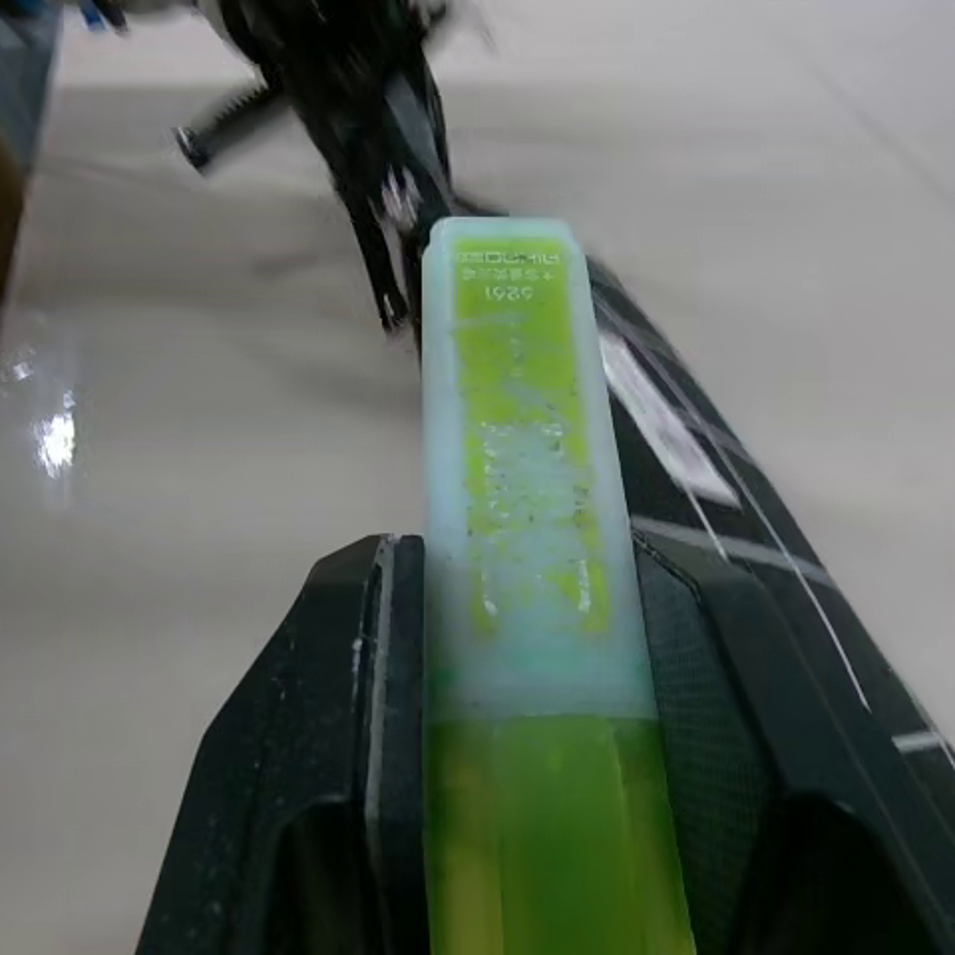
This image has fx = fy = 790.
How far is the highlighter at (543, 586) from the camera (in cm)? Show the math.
Actual size ~ 2.4 cm
Endpoints: (426, 591), (637, 583)
Size in the image = sqrt((637 - 426)**2 + (591 - 583)**2) = 211 px
Depth = focal length * actual size / size in the image = 790 * 2.4 / 211 = 9.0 cm
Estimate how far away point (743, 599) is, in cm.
7.5
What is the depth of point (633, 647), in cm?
8.4
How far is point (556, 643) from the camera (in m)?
0.083
